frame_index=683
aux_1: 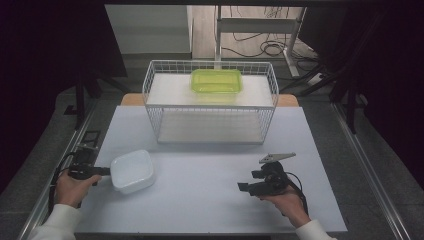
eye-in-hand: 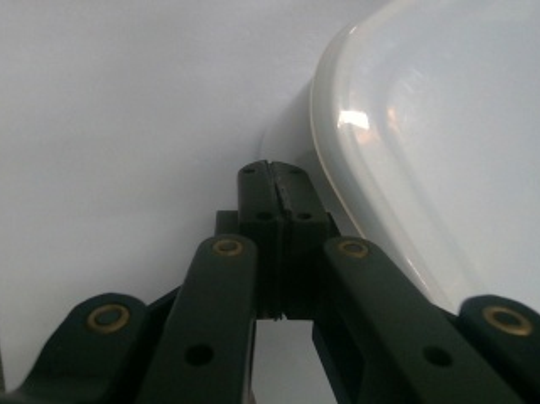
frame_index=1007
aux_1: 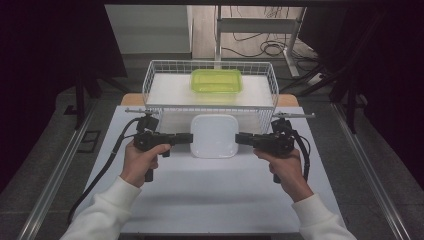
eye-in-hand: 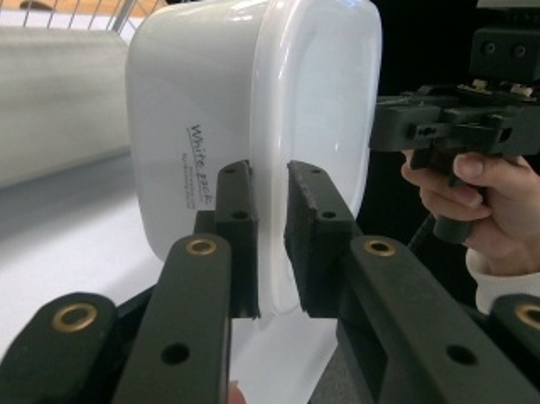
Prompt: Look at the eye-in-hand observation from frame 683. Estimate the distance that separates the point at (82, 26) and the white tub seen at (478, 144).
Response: Approx. 177 millimetres

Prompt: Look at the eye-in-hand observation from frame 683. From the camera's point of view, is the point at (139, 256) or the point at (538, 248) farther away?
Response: The point at (538, 248)

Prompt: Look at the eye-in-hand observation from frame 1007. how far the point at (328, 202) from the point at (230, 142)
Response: Approx. 57 millimetres

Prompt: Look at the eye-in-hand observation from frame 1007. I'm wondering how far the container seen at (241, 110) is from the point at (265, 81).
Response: Approx. 18 millimetres

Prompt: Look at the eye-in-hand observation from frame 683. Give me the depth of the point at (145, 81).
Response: Approx. 129 millimetres

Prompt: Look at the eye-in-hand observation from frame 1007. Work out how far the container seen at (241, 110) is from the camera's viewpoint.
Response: Approx. 123 millimetres

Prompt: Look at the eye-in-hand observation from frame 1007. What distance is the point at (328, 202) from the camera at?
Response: Approx. 89 millimetres

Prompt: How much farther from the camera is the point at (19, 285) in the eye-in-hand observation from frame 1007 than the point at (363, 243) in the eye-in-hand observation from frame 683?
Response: 161 millimetres

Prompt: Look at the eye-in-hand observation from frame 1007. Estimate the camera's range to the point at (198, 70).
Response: Approx. 130 millimetres

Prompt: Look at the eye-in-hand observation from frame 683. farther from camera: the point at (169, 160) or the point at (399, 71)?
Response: The point at (399, 71)

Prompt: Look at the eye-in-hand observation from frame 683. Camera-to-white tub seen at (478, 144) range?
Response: Approx. 179 millimetres

